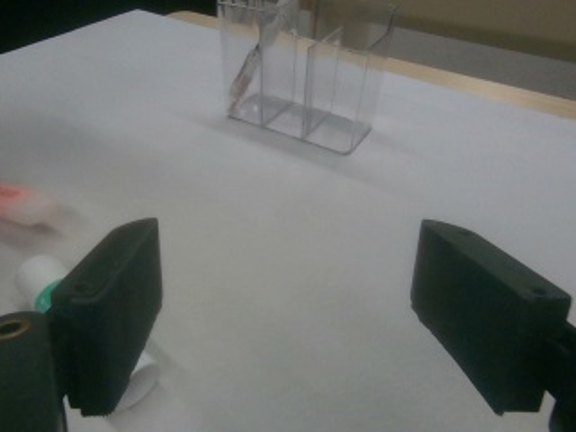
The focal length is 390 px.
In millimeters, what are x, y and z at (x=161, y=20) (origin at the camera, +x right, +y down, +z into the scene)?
(-191, -294, 571)

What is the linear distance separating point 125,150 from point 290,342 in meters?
0.222

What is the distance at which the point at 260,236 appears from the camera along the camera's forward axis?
0.855 ft

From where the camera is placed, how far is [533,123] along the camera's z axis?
1.267ft

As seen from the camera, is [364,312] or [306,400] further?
[364,312]

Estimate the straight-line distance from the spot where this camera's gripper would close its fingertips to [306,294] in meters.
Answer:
0.123

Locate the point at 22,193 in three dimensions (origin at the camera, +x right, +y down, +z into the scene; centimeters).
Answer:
(-17.2, -1.5, 23.7)

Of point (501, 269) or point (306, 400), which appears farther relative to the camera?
point (306, 400)

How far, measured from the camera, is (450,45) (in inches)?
89.58

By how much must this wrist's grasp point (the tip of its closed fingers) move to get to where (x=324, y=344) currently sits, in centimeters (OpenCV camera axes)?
(2.1, 5.9, 9.4)

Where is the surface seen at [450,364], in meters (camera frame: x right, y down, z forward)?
(0.081, 0.075, 0.204)

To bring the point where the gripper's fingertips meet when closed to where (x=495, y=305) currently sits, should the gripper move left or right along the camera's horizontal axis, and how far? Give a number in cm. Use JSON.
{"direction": "right", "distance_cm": 4.0}

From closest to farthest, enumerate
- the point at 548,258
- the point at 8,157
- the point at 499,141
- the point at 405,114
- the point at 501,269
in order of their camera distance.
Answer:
the point at 501,269 < the point at 548,258 < the point at 8,157 < the point at 499,141 < the point at 405,114

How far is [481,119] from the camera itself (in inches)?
15.21

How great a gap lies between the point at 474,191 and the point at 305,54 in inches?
6.40

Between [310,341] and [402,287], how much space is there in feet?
0.221

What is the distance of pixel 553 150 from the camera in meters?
0.353

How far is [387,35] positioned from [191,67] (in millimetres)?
249

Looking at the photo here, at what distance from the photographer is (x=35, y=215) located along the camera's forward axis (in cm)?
23.4

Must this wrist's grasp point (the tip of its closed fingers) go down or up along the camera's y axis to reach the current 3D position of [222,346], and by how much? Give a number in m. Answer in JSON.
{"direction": "down", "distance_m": 0.059}

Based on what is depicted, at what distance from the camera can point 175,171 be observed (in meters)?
0.307

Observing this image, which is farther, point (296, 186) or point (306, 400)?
point (296, 186)

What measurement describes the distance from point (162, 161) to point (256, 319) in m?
0.169

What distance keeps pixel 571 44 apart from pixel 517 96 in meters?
1.203

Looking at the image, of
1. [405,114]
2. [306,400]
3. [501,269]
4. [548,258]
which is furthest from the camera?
[405,114]

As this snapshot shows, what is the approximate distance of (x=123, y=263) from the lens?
2.85 inches

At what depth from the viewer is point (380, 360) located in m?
0.202
